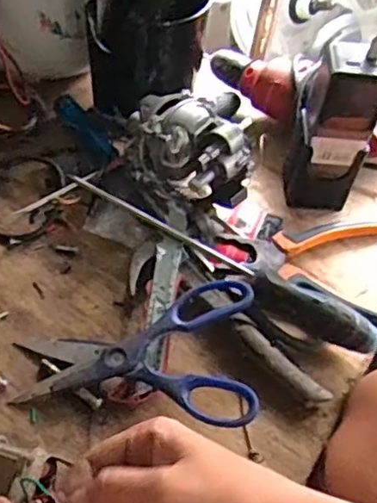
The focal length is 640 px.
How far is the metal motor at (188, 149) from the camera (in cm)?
62.0
